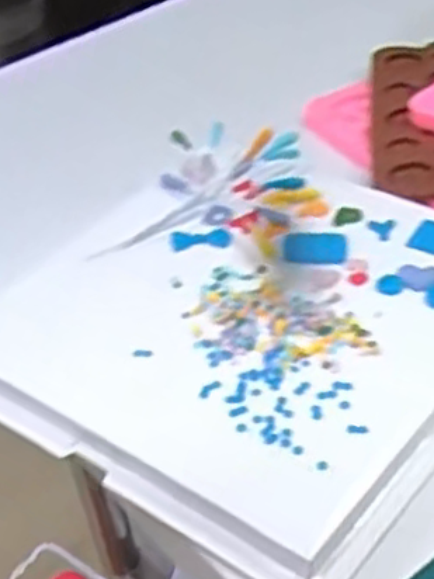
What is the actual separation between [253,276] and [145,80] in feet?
1.442

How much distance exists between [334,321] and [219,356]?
6.6 cm

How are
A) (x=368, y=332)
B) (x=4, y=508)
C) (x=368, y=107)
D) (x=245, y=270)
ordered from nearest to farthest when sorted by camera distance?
1. (x=368, y=332)
2. (x=245, y=270)
3. (x=368, y=107)
4. (x=4, y=508)

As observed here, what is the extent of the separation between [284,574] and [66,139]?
1.938 ft

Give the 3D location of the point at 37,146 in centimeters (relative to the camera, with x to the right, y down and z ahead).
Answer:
(-17.0, -13.3, 86.7)

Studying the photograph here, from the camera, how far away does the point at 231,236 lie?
0.558 meters

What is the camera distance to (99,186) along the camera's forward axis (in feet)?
2.998

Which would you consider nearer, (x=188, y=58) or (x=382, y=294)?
(x=382, y=294)

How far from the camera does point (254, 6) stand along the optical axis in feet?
3.010

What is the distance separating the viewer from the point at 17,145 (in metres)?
0.854

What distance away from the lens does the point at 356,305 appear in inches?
19.73

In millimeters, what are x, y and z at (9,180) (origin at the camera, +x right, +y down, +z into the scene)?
(-195, -101, 858)

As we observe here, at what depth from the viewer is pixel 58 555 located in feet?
2.920

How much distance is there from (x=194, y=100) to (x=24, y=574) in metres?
0.506

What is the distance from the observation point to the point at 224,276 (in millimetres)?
528

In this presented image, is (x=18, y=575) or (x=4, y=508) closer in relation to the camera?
(x=18, y=575)

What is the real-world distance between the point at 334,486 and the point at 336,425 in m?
0.036

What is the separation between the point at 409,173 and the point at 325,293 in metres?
0.135

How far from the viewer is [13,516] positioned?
150.2 cm

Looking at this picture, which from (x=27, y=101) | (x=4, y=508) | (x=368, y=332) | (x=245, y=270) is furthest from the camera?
(x=4, y=508)

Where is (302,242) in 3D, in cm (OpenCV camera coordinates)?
(5.1, -2.7, 54.7)

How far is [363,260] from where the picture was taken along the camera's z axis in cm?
52.9

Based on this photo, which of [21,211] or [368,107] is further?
[21,211]
